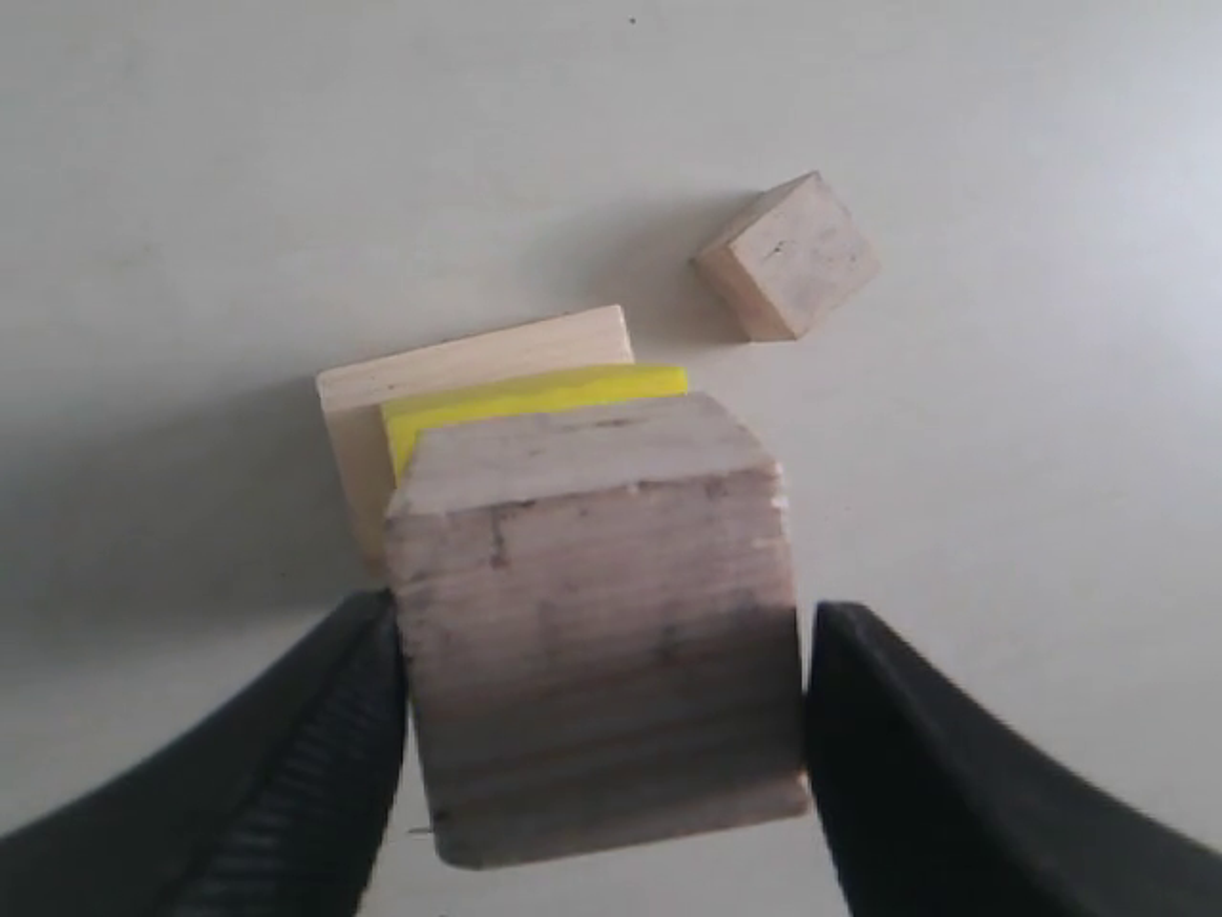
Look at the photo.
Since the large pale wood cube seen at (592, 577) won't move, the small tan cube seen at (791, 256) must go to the left in the image to meet it.
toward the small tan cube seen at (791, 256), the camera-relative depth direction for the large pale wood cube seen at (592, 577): farther
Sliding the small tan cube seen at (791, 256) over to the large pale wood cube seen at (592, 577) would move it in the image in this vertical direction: down.
